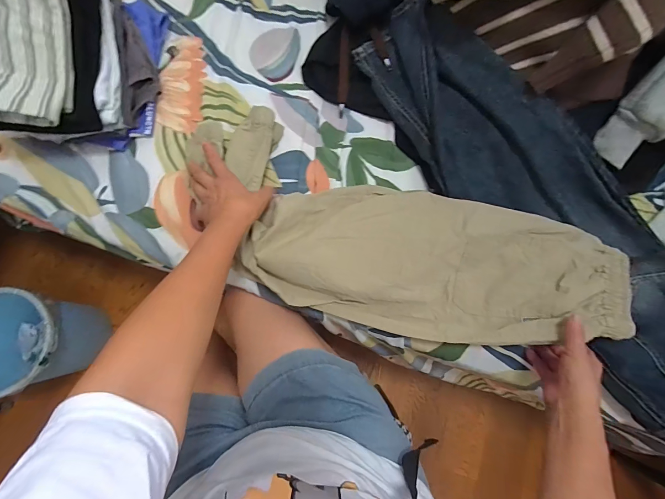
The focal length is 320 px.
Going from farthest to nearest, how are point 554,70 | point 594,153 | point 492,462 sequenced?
point 492,462 → point 594,153 → point 554,70

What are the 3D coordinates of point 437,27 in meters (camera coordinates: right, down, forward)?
(0.167, -0.355, 0.505)

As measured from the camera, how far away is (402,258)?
0.472 metres

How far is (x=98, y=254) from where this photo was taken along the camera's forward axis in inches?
38.95

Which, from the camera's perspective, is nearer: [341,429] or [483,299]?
[341,429]

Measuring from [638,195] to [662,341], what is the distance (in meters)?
0.241

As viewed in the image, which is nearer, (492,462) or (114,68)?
(114,68)

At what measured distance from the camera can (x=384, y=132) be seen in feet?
1.835

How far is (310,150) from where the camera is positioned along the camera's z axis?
0.545 m

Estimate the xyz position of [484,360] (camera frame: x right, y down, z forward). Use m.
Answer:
(0.248, 0.181, 0.516)

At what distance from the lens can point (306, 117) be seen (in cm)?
55.8

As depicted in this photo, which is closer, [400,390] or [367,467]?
[367,467]

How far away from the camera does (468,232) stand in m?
0.475

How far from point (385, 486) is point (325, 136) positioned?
508 millimetres

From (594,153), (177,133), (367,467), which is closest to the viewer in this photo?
(367,467)

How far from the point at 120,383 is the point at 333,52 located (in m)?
0.591

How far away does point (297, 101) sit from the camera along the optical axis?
0.569 meters

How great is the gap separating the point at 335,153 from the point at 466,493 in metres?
0.985

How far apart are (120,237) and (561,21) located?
0.732 metres

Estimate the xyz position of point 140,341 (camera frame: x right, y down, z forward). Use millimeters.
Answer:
(-162, 78, 266)

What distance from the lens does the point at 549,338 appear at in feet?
1.478

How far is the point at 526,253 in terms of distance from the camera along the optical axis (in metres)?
0.483

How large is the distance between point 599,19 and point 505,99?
0.403 feet
